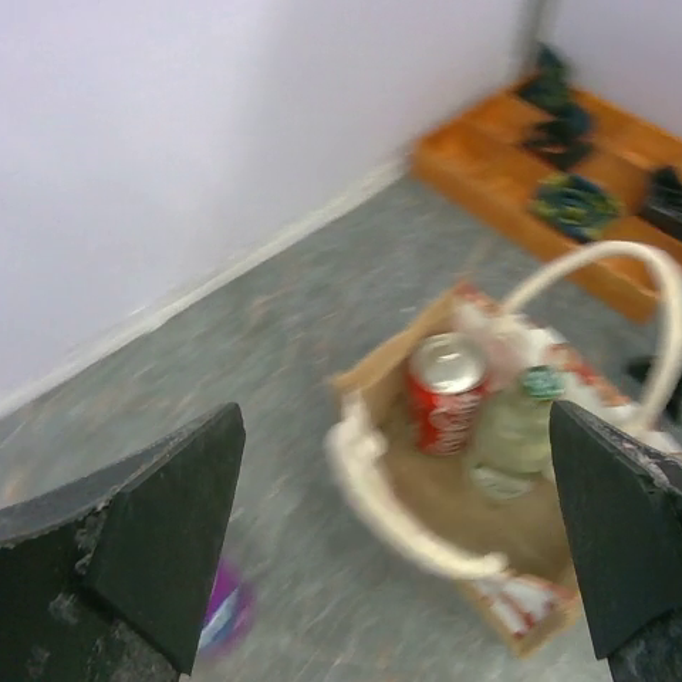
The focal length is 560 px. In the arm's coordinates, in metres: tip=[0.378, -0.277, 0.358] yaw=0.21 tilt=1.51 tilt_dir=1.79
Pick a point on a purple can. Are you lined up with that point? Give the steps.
Purple can: at (228, 621)
Where the gripper would land if lowered straight down: (396, 539)
Gap right in the image ≈ -0.116 m
Gap up in the image ≈ -0.007 m
Image right, in the arm's axes = (cos(yaw), sin(yaw)) = (cos(0.21), sin(0.21)) = (0.978, 0.208)
Image up, in the arm's axes = (-sin(yaw), cos(yaw)) = (-0.208, 0.978)
Move = gap right · image right + gap up · image up = -0.116 · (0.978, 0.208) + (-0.007) · (-0.208, 0.978) = (-0.112, -0.031) m
New position = tip + move = (0.378, -0.277) + (-0.112, -0.031) = (0.266, -0.308) m
Distance to move = √((-0.112)² + (-0.031)²) = 0.116 m
Lined up (within 0.02 m)? 0.116 ≥ 0.02, so no
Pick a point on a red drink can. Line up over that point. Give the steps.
Red drink can: at (448, 368)
Where the gripper would land if lowered straight down: (396, 539)
Gap right in the image ≈ 0.039 m
Gap up in the image ≈ 0.159 m
Image right, in the arm's axes = (cos(yaw), sin(yaw)) = (cos(0.21), sin(0.21)) = (0.978, 0.208)
Image up, in the arm's axes = (-sin(yaw), cos(yaw)) = (-0.208, 0.978)
Move = gap right · image right + gap up · image up = 0.039 · (0.978, 0.208) + 0.159 · (-0.208, 0.978) = (0.005, 0.164) m
New position = tip + move = (0.378, -0.277) + (0.005, 0.164) = (0.383, -0.113) m
Distance to move = √(0.005² + 0.164²) = 0.164 m
Lined up already (within 0.02 m)? 0.164 ≥ 0.02, so no
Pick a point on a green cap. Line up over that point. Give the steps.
Green cap: at (543, 384)
Where the gripper would land if lowered straight down: (396, 539)
Gap right in the image ≈ 0.094 m
Gap up in the image ≈ 0.113 m
Image right, in the arm's axes = (cos(yaw), sin(yaw)) = (cos(0.21), sin(0.21)) = (0.978, 0.208)
Image up, in the arm's axes = (-sin(yaw), cos(yaw)) = (-0.208, 0.978)
Move = gap right · image right + gap up · image up = 0.094 · (0.978, 0.208) + 0.113 · (-0.208, 0.978) = (0.068, 0.130) m
New position = tip + move = (0.378, -0.277) + (0.068, 0.130) = (0.446, -0.147) m
Distance to move = √(0.068² + 0.130²) = 0.147 m
Lined up already (within 0.02 m)? 0.147 ≥ 0.02, so no
